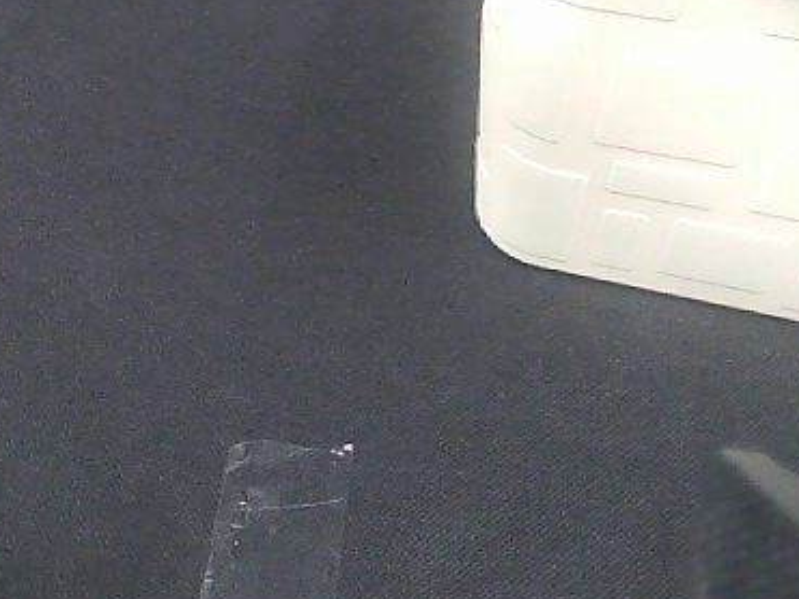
### Looking at the image, is the white bin at (761, 26) situated on the gripper's left or right?
1. left
2. right
2

### How far ahead, along the approach direction, is the white bin at (761, 26) from the gripper fingers?
1. 5.1 centimeters
2. 20.2 centimeters
3. 40.2 centimeters
4. 10.1 centimeters
2

